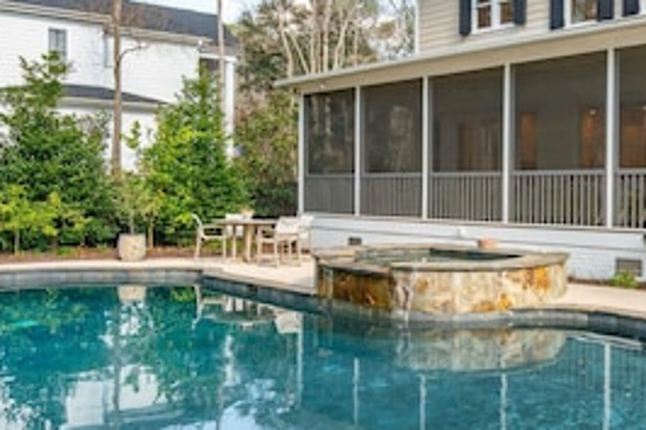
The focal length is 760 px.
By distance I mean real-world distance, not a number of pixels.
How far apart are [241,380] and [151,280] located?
6.71m

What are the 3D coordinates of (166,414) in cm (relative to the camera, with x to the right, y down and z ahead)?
(-114, 151, 592)

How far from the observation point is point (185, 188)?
15960 mm

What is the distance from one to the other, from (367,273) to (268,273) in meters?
3.48

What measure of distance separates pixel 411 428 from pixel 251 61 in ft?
73.2

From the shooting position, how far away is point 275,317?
384 inches

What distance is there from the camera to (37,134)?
1531 cm

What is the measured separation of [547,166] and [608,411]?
8.02 metres

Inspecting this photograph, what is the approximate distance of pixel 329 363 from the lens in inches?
282

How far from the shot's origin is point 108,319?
1007 cm

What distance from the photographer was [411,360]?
7.05 metres

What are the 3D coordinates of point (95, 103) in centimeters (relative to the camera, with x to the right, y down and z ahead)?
(-594, -298, 2185)

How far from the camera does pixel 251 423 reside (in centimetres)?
554

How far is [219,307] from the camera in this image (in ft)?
34.9

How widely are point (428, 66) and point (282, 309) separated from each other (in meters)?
5.01

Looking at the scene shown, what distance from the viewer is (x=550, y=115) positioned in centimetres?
1280

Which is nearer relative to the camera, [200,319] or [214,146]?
[200,319]

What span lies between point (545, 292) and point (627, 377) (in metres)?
2.74

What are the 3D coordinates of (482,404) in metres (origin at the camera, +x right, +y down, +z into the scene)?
(1.22, 1.44, 5.57)
